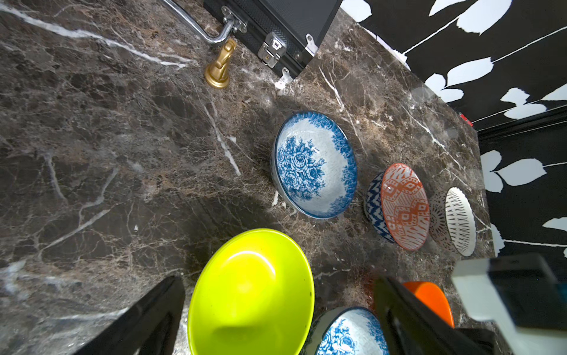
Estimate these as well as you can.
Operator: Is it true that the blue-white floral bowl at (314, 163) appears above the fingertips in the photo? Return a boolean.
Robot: True
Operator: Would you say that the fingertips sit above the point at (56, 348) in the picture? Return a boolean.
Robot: True
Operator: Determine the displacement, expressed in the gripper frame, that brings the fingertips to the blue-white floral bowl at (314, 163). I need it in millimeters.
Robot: right by 49, down by 25 and forward by 185
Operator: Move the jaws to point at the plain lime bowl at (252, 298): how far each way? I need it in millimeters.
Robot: left by 26 and down by 113
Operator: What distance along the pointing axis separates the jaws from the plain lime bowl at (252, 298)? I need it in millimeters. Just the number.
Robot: 66
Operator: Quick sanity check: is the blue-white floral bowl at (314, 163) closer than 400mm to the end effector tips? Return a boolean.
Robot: True
